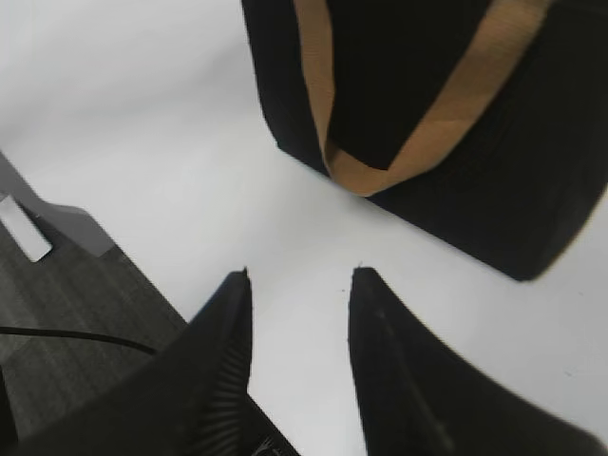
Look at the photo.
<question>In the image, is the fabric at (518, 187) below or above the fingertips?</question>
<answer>Above.</answer>
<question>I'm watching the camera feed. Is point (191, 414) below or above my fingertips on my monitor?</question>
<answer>Below.</answer>
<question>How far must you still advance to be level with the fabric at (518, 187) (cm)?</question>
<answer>14.3 centimetres.</answer>
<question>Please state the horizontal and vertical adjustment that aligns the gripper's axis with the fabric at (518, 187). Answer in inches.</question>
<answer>Right 4.9 inches, then down 1.0 inches.</answer>
